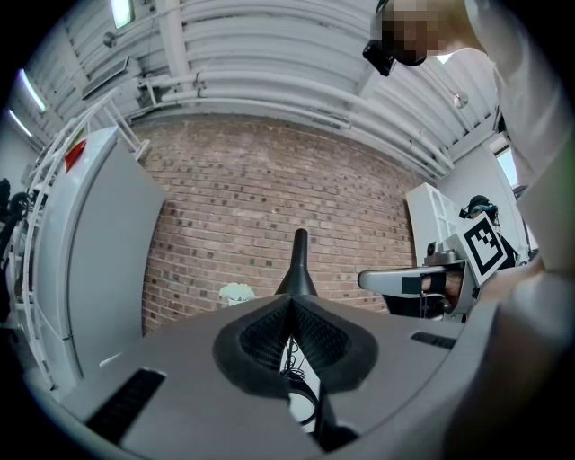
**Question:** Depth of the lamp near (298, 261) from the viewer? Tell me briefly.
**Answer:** The camera is 35.1 cm from the lamp near (298, 261).

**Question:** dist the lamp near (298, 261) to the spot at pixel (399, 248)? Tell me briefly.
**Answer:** Roughly 119.1 cm.

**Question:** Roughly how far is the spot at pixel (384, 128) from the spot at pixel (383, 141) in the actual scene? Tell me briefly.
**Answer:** I get 16.3 cm.

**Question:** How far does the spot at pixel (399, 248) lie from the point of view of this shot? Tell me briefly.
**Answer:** I'd say 102.7 cm.

